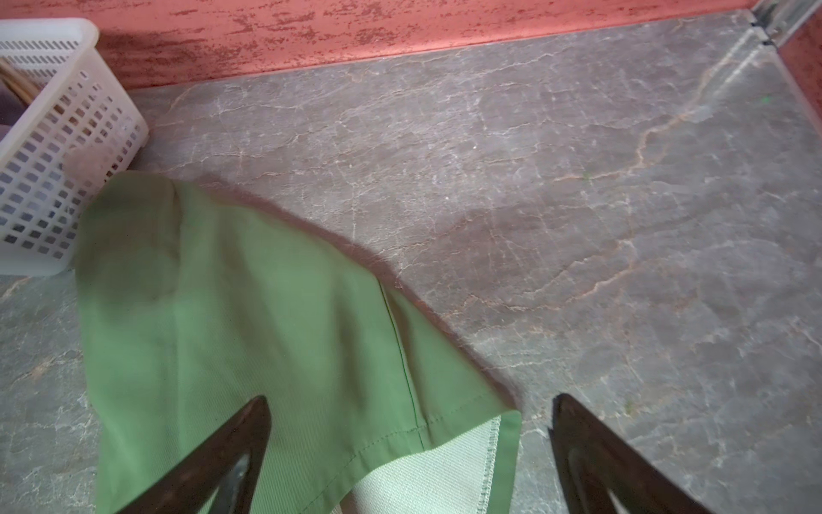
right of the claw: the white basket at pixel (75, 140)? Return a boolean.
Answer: False
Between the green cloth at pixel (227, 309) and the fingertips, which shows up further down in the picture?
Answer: The fingertips
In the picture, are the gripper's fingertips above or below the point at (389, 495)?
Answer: Above
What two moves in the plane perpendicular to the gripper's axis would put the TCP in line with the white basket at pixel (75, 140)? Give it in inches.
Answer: Left: 13.1 inches and up: 2.1 inches
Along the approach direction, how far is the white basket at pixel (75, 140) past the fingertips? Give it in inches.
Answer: Roughly 9.3 inches
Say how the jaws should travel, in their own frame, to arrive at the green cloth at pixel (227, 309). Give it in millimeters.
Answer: Left: 133 millimeters, down: 42 millimeters and forward: 107 millimeters
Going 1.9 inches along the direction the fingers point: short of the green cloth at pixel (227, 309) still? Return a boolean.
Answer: True
